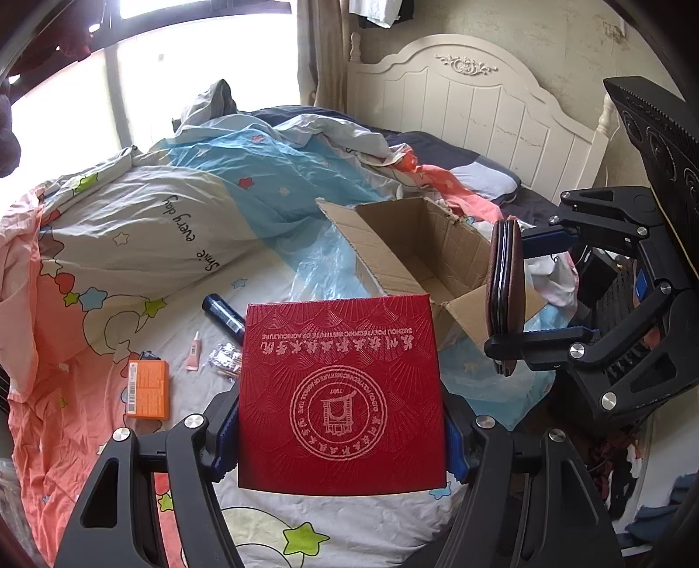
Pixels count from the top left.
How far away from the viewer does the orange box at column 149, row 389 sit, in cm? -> About 34.1 cm from the camera.
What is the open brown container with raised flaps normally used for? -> It is used for packing, storing or shipping things.
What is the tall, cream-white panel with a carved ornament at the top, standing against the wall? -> A bed headboard
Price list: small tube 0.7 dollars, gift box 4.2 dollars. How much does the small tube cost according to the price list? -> 0.7 dollars
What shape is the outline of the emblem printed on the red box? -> Circle
